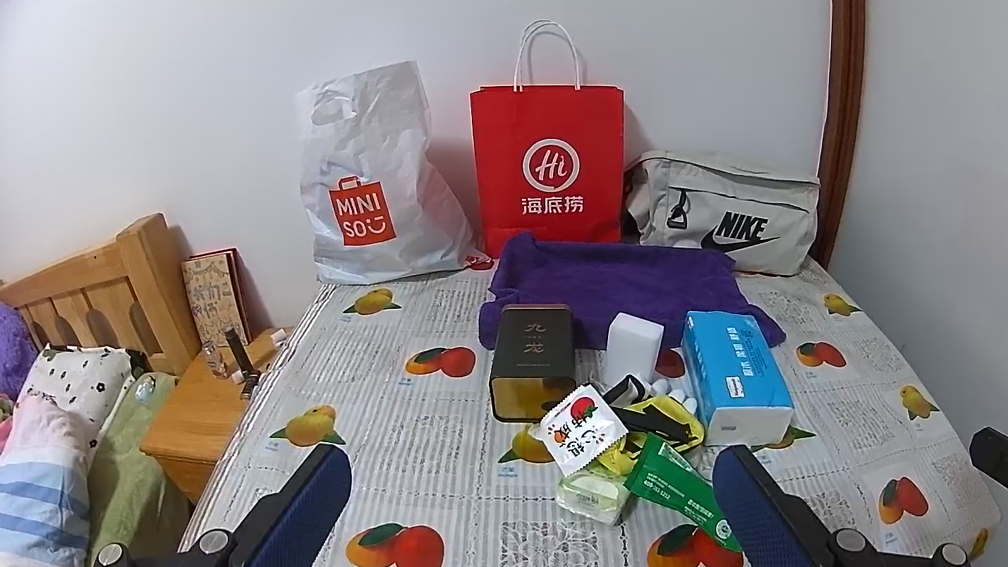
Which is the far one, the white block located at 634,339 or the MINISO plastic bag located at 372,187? The MINISO plastic bag
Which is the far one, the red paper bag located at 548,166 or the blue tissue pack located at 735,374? The red paper bag
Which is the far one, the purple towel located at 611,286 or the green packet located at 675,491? The purple towel
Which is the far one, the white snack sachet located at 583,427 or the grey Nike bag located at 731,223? The grey Nike bag
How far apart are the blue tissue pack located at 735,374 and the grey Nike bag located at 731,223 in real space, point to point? Approximately 34.5 centimeters
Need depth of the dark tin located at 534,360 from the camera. Approximately 40.8 centimeters
